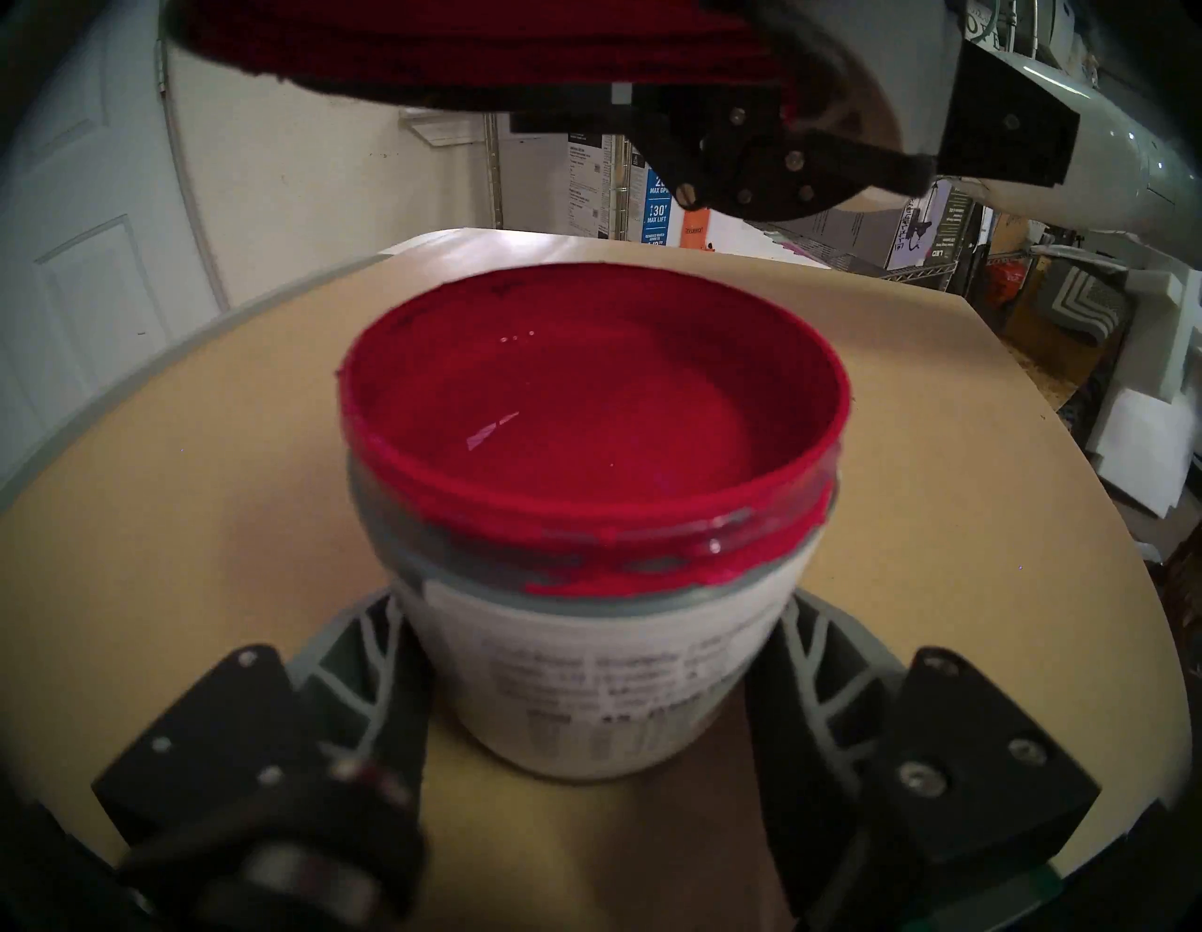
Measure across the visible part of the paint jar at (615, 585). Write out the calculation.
Real size ~ 10.8 cm
Opposite edges: (580, 264), (636, 770)
Size in the image = sqrt((636 - 580)**2 + (770 - 264)**2) = 509 px
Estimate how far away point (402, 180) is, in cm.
79.3
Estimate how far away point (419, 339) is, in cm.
9.2
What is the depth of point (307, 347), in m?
0.223
